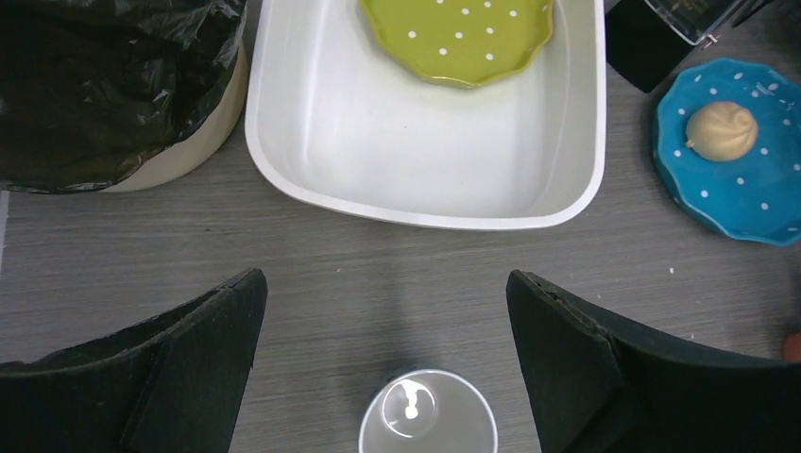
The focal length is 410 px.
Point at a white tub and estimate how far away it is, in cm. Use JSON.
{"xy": [425, 203], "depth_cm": 37.2}
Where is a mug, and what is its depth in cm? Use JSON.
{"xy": [429, 415], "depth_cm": 32.1}
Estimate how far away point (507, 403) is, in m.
0.342
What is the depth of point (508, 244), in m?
0.374
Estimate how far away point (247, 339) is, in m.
0.127
